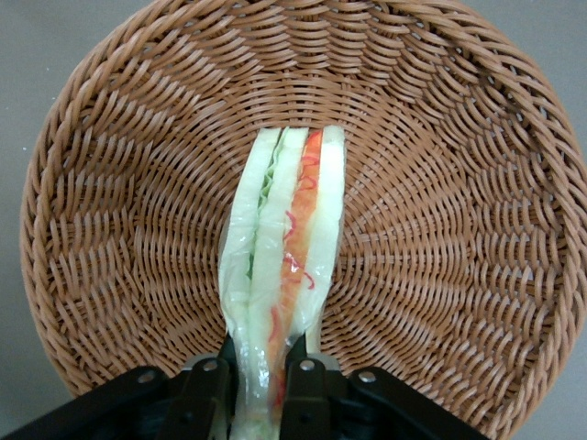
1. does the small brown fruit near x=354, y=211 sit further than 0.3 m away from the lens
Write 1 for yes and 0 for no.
No small brown fruit in view, so I can't say.
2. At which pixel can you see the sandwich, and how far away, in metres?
x=282, y=266, 0.147 m
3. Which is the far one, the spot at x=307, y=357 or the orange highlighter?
No orange highlighter in view, so I can't say.
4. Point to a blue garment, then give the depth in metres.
I don't see the blue garment anywhere in the frame.
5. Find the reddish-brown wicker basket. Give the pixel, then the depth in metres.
x=120, y=230, 0.224 m
